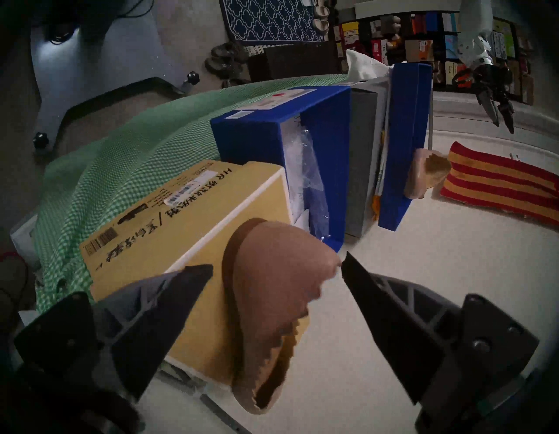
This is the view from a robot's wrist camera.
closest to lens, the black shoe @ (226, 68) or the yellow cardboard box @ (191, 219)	The yellow cardboard box.
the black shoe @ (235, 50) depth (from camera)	113.4 centimeters.
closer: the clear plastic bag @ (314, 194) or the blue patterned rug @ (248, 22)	The clear plastic bag.
